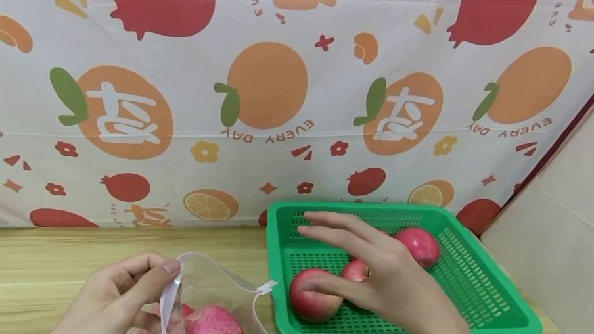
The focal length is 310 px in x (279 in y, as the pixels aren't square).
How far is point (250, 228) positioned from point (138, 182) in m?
0.236

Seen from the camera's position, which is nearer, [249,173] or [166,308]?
[166,308]

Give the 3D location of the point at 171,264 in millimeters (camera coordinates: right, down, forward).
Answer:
(-111, 96, 266)

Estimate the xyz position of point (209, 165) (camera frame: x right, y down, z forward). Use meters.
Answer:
(-0.141, -0.002, 0.489)

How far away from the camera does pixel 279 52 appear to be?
38.8 cm

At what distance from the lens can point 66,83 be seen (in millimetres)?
366

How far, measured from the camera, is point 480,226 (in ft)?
2.342

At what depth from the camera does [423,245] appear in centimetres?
56.2

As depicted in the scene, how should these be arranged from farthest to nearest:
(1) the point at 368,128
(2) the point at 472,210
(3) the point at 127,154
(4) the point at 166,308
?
(2) the point at 472,210
(1) the point at 368,128
(3) the point at 127,154
(4) the point at 166,308

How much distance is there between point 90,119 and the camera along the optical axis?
0.399 metres

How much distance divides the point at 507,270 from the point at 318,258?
386 millimetres

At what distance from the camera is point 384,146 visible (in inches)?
21.27

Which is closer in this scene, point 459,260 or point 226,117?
point 226,117

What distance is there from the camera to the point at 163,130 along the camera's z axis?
430 mm

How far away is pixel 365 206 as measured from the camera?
2.019ft

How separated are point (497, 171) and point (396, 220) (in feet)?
0.735

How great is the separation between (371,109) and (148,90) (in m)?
0.318

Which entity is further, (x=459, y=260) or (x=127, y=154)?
(x=459, y=260)

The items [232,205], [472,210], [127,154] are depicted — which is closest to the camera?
[127,154]

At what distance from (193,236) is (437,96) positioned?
1.645 feet

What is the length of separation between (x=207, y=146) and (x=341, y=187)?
0.865 feet

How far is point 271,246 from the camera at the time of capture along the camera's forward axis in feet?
1.496

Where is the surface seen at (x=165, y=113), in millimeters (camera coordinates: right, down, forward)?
(-180, -81, 413)
